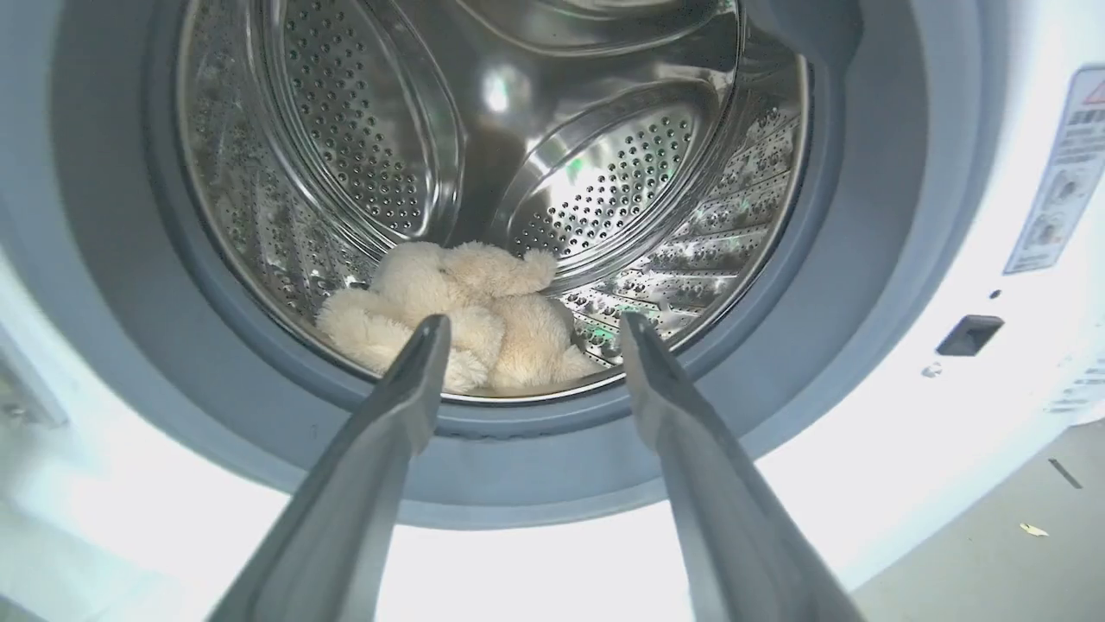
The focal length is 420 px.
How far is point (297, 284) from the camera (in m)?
0.282
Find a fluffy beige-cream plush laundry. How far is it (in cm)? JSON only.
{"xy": [470, 283], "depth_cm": 35.2}
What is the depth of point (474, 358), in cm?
32.8
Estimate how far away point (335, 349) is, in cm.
28.1
